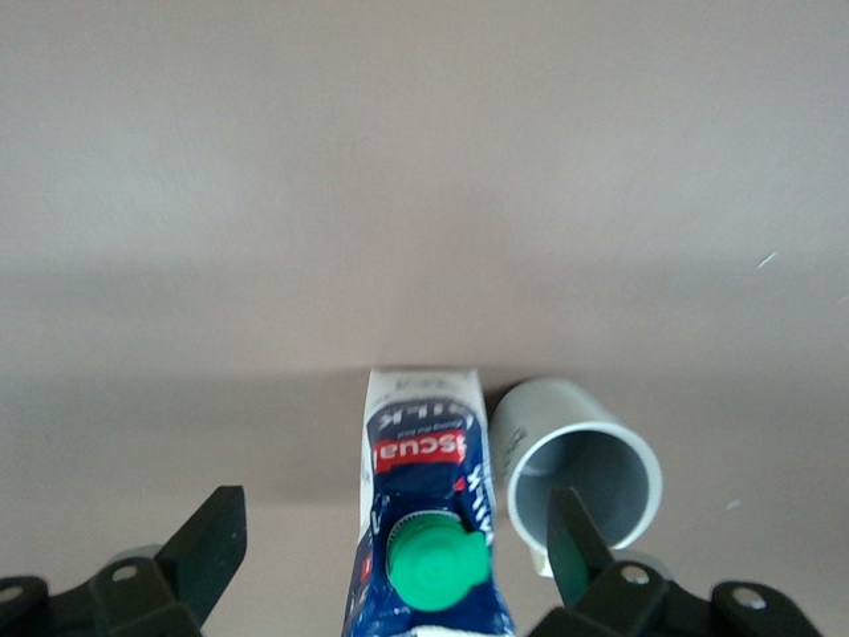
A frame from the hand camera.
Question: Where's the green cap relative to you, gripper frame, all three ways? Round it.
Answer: Right 1 cm, then down 2 cm, then forward 1 cm

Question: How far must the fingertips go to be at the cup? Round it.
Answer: 22 cm

